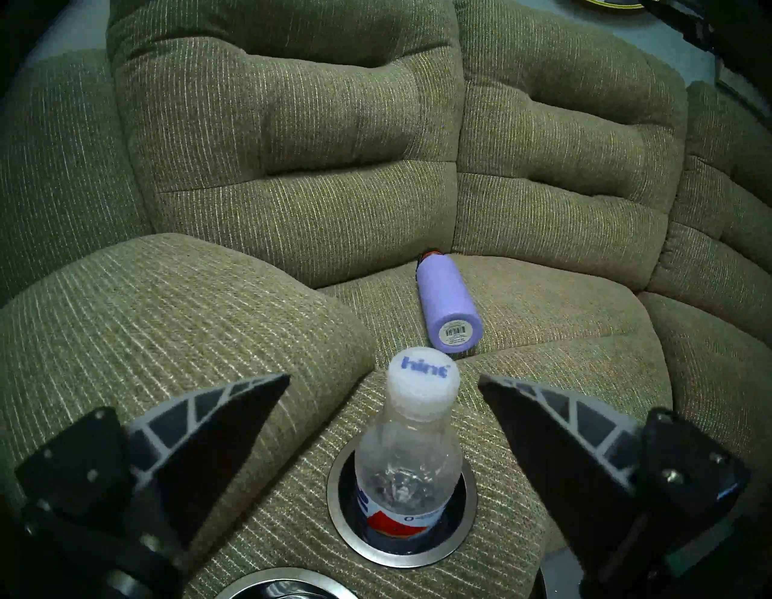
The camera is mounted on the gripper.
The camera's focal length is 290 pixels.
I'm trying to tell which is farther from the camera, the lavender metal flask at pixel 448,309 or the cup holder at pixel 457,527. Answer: lavender metal flask
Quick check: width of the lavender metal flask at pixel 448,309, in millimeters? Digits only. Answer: 70
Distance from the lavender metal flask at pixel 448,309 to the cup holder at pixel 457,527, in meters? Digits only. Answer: 0.246
